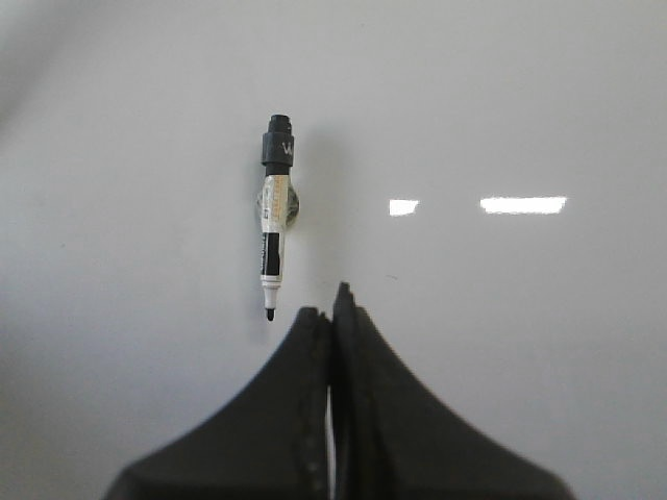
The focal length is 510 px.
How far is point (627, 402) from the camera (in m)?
0.34
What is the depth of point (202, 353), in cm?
36.1
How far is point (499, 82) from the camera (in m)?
0.37
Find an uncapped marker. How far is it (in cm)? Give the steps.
Location: (275, 214)
Edge pixels: (265, 308), (280, 115)
Apparent span = sqrt((280 - 265)**2 + (308 - 115)**2) = 194 px
True span ~ 13.0 cm
Distance from the camera = focal length * true span / apparent span = 510 * 13.0 / 194 = 34.2 cm
